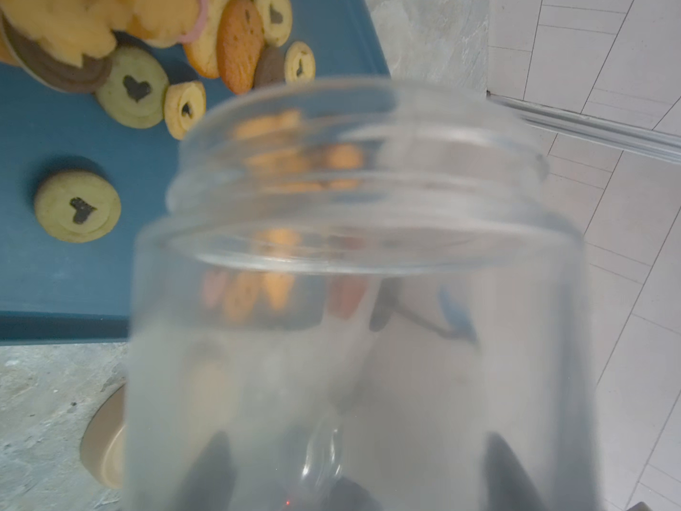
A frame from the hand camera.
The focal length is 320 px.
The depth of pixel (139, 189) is 6.9 inches.
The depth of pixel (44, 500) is 8.1 inches.
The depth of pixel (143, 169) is 6.8 inches.
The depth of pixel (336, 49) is 9.9 inches.
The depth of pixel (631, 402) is 22.9 inches.
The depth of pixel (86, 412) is 8.1 inches.
